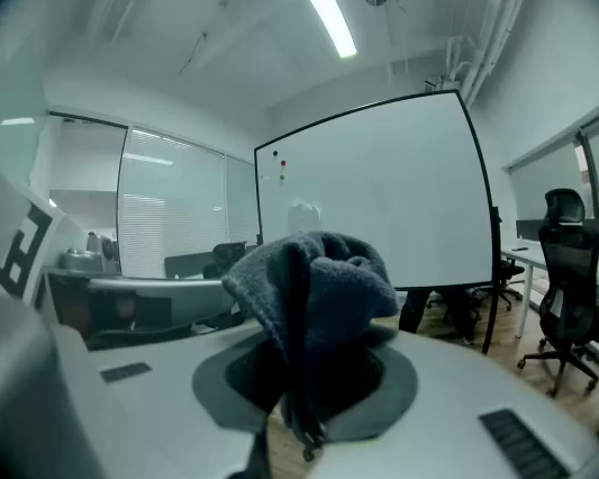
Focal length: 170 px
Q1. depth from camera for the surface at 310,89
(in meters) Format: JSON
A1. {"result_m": 2.48}

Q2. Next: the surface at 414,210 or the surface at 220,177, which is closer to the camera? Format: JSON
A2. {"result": "surface at 414,210"}

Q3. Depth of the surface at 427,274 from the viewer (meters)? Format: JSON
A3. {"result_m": 0.60}

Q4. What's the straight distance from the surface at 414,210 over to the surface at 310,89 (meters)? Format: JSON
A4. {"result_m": 3.24}

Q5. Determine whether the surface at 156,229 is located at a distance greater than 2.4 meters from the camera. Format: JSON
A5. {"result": false}

